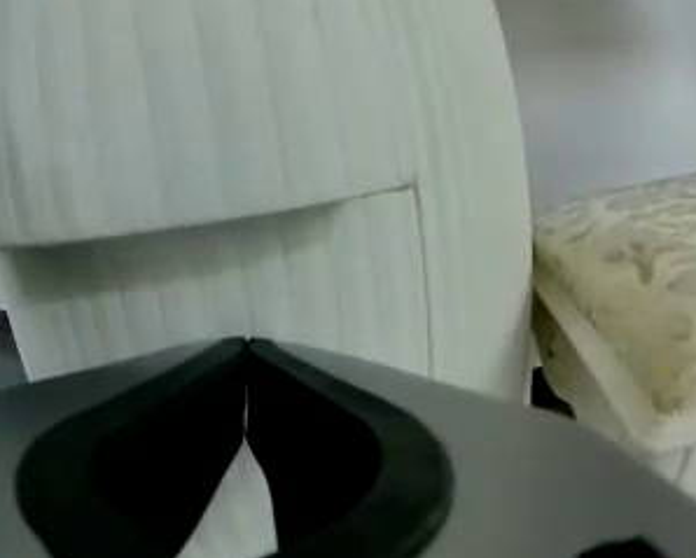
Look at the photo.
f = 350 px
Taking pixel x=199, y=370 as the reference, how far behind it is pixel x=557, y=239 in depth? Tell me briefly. Around 13.2cm deeper.
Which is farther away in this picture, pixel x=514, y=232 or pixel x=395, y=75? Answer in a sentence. The more distant is pixel x=514, y=232.
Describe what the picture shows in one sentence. The dark jaws of a gripper point towards a pale, rounded piece with vertical ridges, beside a cream patterned seat or cushion and a plain light wall.
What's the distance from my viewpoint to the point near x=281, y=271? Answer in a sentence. I'd say 10.5cm.
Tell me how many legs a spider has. eight
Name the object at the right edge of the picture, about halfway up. a cream patterned cushion or padded seat
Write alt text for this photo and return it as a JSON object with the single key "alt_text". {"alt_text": "A dark gripper in front of a white, curved, ribbed surface, with a patterned cream cushion off to the side"}
